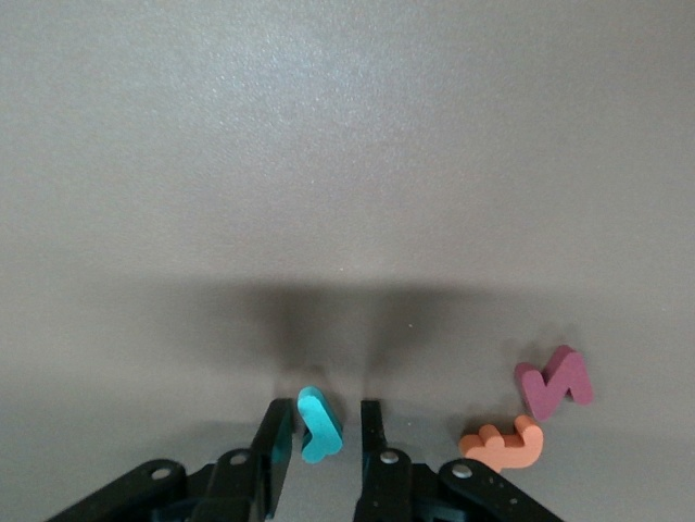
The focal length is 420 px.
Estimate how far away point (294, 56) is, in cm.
14.0
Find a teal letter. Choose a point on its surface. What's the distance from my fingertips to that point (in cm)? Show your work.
Where the fingertips would meet: at (324, 425), depth ≈ 16.4 cm
Teal letter: at (317, 424), depth ≈ 15.2 cm
Forward = object depth − fingertip depth = 15.2 − 16.4 = -1.2 cm
Right of the fingertips ≈ -0.2 cm
Down from the fingertips ≈ -0.5 cm
Straight-line distance = √(forward² + right² + down²) = √((-1.2)² + (-0.2)² + (-0.5)²) = 1.3 cm
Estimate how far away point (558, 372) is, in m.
0.157
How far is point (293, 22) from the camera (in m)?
0.138
